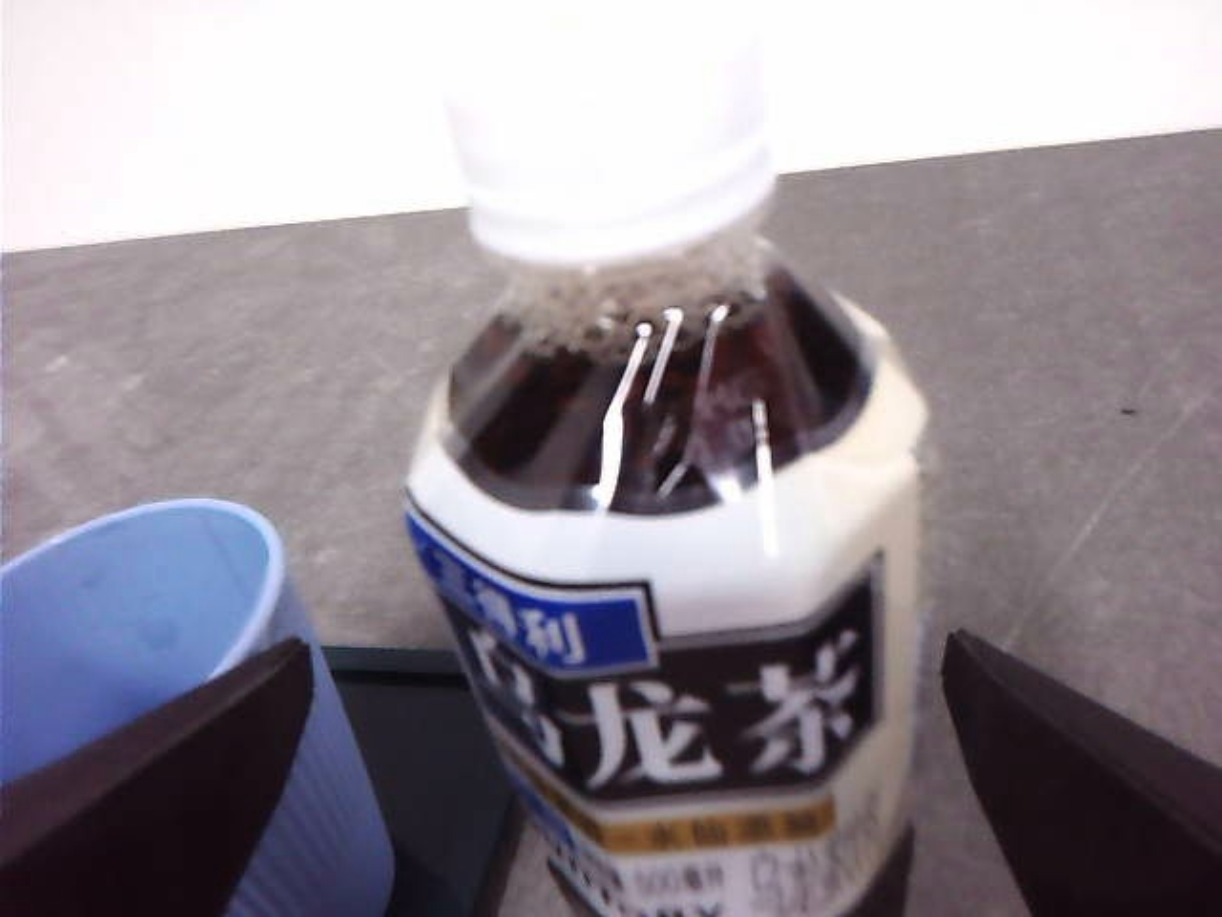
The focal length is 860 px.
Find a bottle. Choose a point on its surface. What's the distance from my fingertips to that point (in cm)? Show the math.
Where the fingertips would meet: at (633, 662), depth ≈ 12.3 cm
Bottle: at (669, 575), depth ≈ 8.0 cm
Forward = object depth - fingertip depth = 8.0 - 12.3 = -4.3 cm
Right of the fingertips ≈ 0.3 cm
Down from the fingertips ≈ -1.8 cm
Distance = sqrt(forward^2 + right^2 + down^2) = sqrt((-4.3)^2 + 0.3^2 + (-1.8)^2) = 4.7 cm
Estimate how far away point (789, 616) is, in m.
0.082
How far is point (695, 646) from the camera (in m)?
0.083
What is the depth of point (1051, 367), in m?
0.370
